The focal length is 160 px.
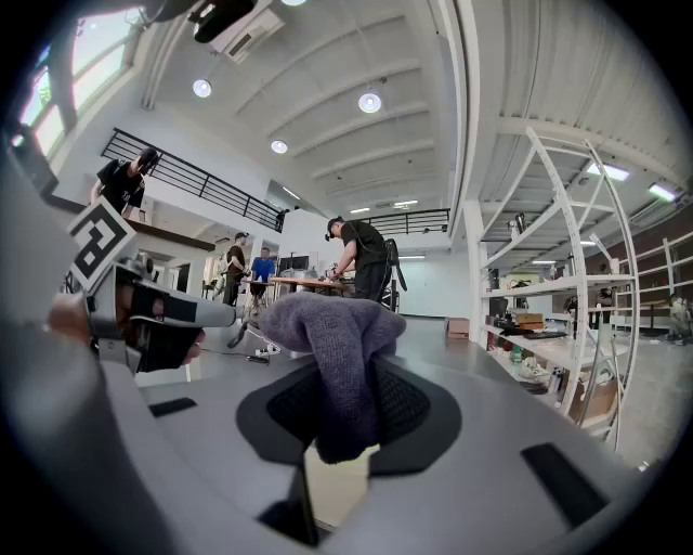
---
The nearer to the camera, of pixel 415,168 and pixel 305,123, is pixel 305,123.
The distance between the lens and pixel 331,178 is 6.5 m.
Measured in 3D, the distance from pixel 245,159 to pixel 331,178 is 3.5 m.
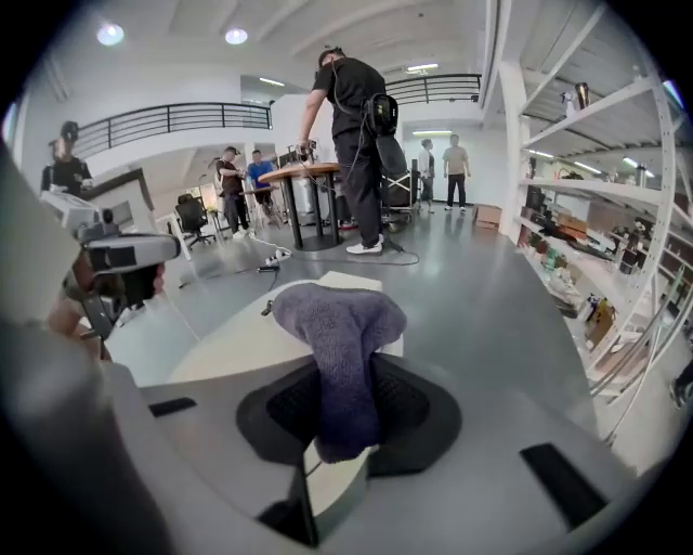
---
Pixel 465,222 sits 2.2 m from the camera.
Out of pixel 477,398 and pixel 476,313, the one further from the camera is pixel 476,313.
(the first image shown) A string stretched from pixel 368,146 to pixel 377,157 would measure 0.5 m.
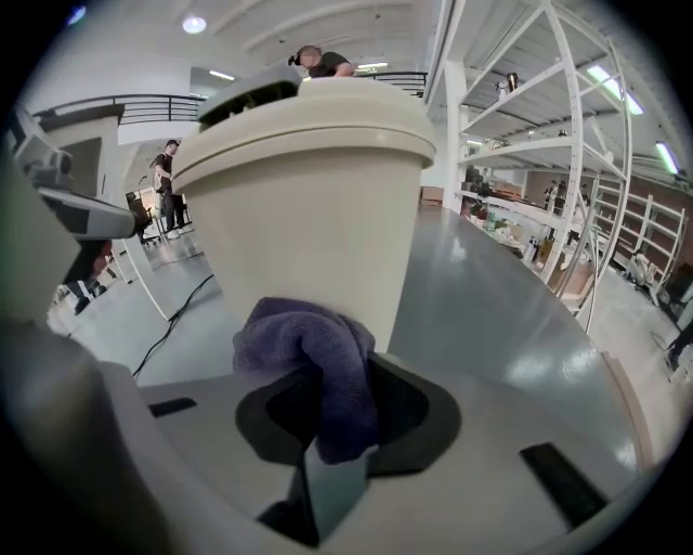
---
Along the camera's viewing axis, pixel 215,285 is 0.6 m out.
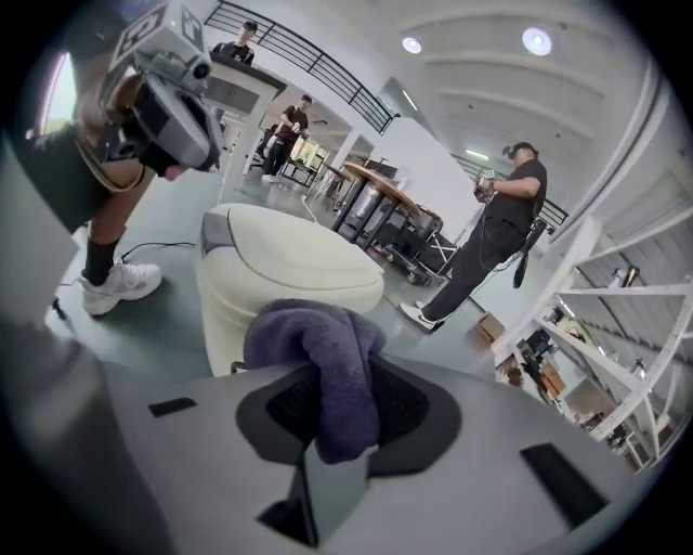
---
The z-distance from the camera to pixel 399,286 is 1.7 m.
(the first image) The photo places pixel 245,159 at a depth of 4.5 m.
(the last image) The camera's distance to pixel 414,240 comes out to 1.9 m.
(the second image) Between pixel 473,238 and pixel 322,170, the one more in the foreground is pixel 322,170.
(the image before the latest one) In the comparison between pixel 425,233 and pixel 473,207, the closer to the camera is pixel 425,233.
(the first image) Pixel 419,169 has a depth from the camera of 5.3 m.
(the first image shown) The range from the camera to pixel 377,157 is 5.1 m.
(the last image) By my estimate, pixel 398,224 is 2.2 m from the camera.
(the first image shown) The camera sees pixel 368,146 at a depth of 4.8 m.
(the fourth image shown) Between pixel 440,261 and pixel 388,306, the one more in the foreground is pixel 388,306.
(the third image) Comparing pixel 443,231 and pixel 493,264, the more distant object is pixel 443,231.
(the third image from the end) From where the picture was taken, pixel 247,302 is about 0.9 m away.
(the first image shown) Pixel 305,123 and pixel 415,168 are 4.2 m apart.
